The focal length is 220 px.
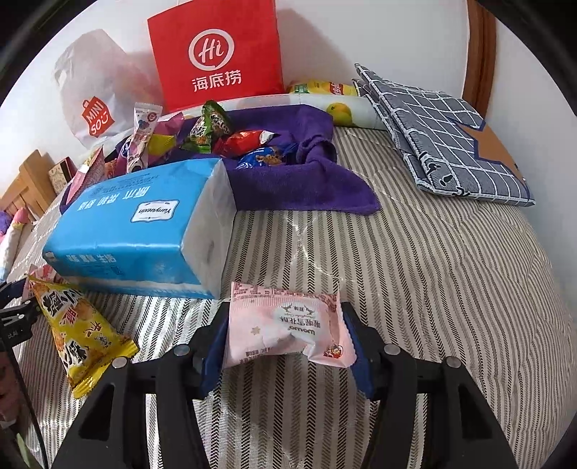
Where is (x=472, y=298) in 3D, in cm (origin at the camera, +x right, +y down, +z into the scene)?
(13.8, 3.6, 11.7)

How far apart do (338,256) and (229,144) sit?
161 millimetres

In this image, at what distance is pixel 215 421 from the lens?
84 millimetres

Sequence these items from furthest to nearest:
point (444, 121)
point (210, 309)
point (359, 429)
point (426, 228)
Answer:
point (444, 121) → point (426, 228) → point (210, 309) → point (359, 429)

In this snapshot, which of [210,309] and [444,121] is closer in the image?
[210,309]

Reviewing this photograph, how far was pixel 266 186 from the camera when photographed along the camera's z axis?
16.4cm

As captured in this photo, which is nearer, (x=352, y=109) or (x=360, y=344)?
(x=360, y=344)

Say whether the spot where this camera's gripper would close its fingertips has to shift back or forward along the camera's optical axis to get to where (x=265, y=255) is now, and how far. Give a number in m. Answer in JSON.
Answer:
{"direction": "forward", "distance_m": 0.024}

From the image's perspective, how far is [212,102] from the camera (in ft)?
0.80

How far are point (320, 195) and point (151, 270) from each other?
0.433ft

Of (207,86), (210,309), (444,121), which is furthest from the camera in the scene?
(207,86)

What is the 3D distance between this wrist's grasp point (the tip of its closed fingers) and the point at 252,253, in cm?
4.9

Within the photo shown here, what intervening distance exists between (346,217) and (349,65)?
1.339ft

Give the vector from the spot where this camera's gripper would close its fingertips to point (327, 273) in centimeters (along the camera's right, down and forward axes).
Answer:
(2.6, -2.1, 1.1)

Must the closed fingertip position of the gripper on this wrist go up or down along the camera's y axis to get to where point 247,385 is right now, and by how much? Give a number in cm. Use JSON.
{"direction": "down", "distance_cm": 3.2}

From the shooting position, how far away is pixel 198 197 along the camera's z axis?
0.11 m

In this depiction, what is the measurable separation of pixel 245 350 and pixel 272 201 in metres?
0.12

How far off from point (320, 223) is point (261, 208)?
0.05m

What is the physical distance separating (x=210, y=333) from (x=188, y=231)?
0.05 m

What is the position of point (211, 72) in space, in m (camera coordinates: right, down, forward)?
(-0.129, -0.308, 0.277)

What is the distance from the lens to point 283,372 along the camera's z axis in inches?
3.99

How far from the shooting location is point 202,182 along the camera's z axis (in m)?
0.12

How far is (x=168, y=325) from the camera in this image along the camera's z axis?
0.12 meters

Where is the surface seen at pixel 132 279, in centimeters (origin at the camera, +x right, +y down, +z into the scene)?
(-9.3, 1.8, 11.1)

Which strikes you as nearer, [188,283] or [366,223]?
[188,283]

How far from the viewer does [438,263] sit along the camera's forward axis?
139 mm

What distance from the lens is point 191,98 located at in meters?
0.32
